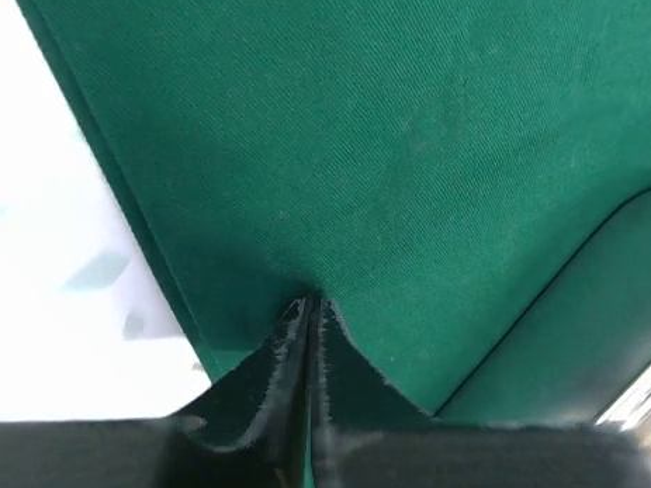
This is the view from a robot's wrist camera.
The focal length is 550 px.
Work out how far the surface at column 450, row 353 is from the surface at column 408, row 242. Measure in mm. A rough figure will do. ~58 millimeters
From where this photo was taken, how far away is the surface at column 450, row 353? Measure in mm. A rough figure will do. ~188 millimeters
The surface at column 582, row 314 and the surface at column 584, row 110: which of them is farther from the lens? the surface at column 582, row 314
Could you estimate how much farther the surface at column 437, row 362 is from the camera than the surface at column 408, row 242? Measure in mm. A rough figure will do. ~40 millimeters
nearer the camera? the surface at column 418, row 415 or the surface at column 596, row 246 the surface at column 418, row 415
